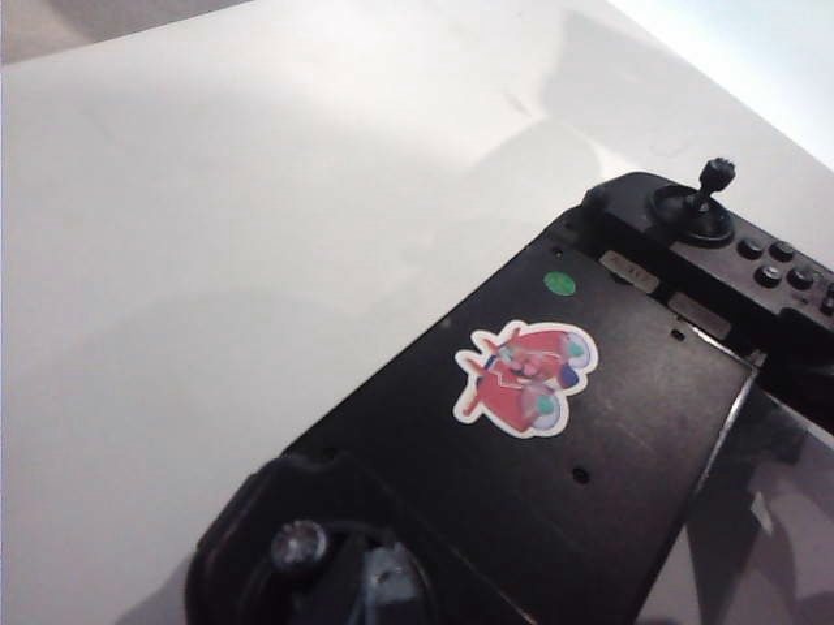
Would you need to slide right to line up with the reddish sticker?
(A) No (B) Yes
B
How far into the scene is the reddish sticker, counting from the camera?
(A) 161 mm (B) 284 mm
A
